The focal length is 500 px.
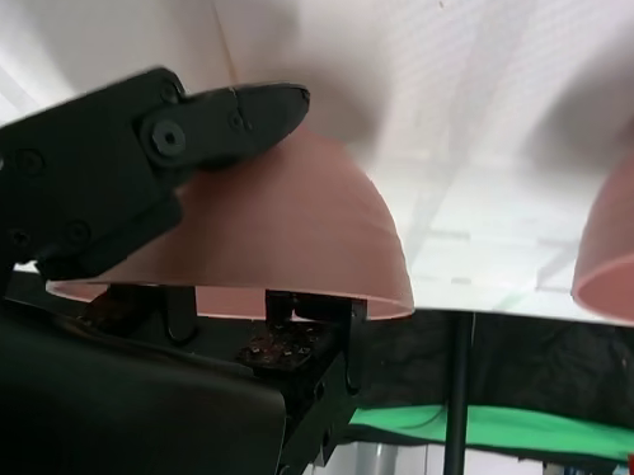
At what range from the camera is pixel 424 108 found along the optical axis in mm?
193

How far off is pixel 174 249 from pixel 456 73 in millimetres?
115

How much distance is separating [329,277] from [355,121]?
10.4cm

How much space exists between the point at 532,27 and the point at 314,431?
0.13 metres

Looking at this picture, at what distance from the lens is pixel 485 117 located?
19.6 cm

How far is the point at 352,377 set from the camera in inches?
5.11

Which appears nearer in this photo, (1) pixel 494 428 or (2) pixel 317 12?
(2) pixel 317 12

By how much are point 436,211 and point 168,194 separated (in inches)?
8.36

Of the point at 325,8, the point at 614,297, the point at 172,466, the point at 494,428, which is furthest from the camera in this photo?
the point at 494,428

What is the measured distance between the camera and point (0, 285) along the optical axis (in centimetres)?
7.0

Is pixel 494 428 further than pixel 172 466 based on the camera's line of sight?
Yes

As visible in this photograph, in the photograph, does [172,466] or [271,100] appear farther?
[271,100]

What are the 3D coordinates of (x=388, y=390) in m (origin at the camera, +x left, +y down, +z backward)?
(-0.101, 0.218, -0.711)

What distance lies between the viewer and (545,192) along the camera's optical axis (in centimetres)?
24.9

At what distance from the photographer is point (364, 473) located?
1.52 meters

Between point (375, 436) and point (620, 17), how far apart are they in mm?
1016

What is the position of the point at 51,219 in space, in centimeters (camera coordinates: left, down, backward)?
(4.0, -0.3, -7.4)

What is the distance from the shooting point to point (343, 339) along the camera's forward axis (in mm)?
128

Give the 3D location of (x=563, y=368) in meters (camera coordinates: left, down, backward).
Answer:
(-0.324, 0.173, -0.664)

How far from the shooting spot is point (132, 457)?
0.06 metres

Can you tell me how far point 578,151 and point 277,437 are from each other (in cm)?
18.8

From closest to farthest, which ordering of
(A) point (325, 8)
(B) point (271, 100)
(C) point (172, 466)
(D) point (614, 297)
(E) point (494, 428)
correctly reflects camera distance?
1. (C) point (172, 466)
2. (B) point (271, 100)
3. (A) point (325, 8)
4. (D) point (614, 297)
5. (E) point (494, 428)

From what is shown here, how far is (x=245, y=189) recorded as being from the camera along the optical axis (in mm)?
120
